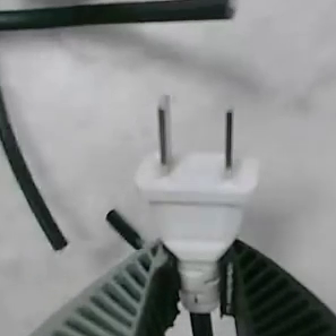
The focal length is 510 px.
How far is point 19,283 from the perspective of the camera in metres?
0.18

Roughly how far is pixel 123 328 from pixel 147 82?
0.247 ft

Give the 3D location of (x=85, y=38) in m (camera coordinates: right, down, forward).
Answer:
(-0.023, -0.036, 0.144)

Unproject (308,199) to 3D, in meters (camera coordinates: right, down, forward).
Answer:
(0.042, 0.010, 0.150)

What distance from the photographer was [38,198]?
160 millimetres

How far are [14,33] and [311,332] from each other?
11.1 cm

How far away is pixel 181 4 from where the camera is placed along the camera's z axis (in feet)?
0.41

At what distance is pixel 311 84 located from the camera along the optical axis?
0.452ft

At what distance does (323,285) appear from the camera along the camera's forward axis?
6.26 inches

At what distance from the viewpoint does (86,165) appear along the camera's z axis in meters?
0.16

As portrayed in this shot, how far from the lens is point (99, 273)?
0.560ft

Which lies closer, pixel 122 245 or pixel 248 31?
pixel 248 31

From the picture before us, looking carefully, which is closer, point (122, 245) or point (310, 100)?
point (310, 100)

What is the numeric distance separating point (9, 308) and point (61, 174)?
54mm

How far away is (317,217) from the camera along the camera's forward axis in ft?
0.50

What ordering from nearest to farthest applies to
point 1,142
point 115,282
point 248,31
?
1. point 115,282
2. point 248,31
3. point 1,142
